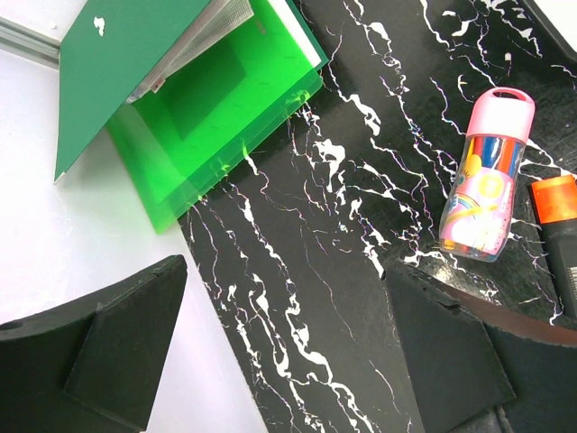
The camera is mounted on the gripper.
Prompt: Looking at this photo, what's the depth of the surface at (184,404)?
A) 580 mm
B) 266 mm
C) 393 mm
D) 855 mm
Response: C

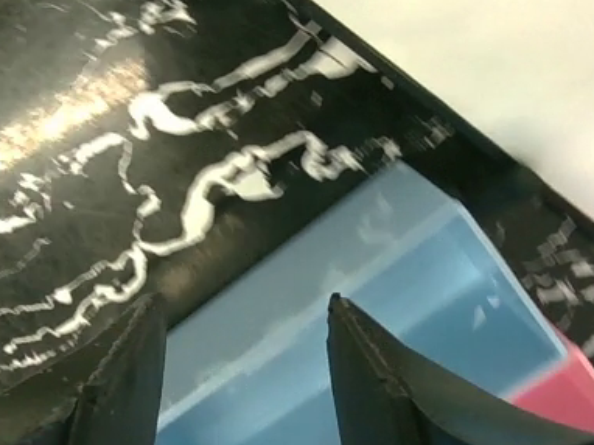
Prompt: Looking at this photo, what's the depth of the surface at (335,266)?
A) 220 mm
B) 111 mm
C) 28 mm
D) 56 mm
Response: A

